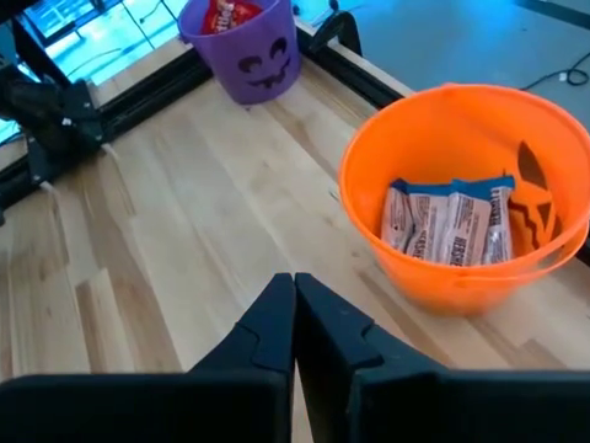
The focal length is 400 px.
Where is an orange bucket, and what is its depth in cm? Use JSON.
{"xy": [464, 131], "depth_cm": 30.2}
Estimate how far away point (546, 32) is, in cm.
158.3
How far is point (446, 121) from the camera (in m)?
0.300
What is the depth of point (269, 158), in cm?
47.3
